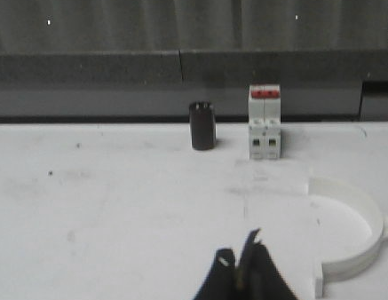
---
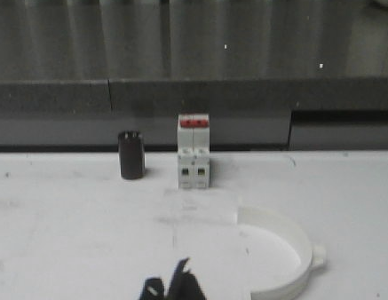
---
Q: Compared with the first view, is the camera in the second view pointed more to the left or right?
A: right
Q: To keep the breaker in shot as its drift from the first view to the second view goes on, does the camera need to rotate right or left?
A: left
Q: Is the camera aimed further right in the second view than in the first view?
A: yes
